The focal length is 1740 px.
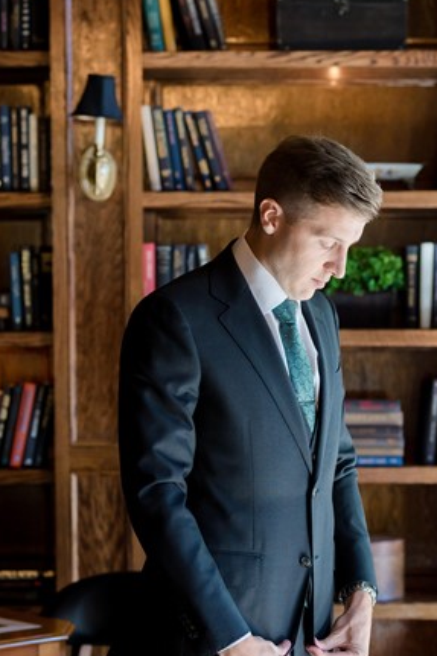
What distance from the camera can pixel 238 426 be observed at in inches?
112

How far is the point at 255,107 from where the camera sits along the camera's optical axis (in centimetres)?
586

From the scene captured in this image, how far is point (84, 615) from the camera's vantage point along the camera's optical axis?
14.7ft

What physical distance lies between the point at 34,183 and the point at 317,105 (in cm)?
101

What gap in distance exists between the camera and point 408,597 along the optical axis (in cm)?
546

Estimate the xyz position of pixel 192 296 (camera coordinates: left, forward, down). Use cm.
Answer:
(4, 286, -5)

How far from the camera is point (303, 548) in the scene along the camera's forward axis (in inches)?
114

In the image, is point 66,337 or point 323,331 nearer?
point 323,331

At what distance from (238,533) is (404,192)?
2.79 meters

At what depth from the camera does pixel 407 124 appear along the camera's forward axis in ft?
19.2

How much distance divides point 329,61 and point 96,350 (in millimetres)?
1152

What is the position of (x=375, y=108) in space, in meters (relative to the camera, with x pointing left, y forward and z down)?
(-0.52, 5.85, -0.73)

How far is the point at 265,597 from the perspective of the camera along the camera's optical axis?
9.30 feet

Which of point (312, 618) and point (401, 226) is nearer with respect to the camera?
point (312, 618)

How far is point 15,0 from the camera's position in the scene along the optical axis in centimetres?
552

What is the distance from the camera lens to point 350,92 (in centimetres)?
584

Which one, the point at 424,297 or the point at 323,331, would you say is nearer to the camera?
the point at 323,331

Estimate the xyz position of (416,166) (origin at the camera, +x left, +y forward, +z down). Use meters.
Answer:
(-0.62, 5.50, -0.51)

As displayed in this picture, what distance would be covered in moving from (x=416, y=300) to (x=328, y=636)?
9.04 feet

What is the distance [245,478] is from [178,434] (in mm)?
140

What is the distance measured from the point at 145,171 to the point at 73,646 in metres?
1.61
